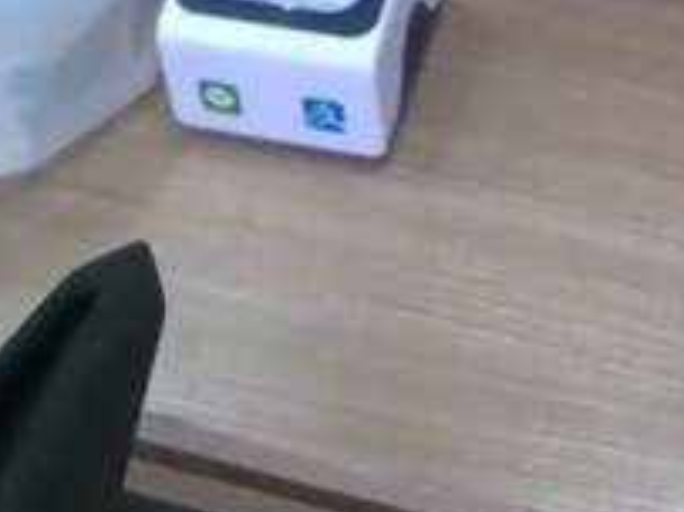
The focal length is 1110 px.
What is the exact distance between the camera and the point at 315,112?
48.9 cm

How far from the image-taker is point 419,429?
42.4 cm

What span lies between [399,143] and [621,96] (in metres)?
0.108

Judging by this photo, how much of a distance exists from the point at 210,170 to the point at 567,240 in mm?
162

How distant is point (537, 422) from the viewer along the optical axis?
42.1cm

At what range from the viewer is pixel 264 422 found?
433mm

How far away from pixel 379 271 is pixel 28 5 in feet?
0.571

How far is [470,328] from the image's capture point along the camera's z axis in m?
0.447

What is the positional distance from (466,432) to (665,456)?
78 mm

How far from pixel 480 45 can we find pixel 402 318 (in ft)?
0.518

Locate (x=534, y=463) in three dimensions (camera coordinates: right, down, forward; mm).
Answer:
(74, 80, 411)

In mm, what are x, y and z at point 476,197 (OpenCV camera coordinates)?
(61, -26, 484)

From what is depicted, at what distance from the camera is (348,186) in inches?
19.43

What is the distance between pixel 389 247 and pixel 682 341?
13.0 cm

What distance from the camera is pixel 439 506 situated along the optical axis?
42.3 centimetres

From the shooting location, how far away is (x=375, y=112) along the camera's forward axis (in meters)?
0.480

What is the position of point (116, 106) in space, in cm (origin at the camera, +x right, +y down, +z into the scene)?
(-10.0, -6.7, 52.4)

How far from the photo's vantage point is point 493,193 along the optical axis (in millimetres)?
485
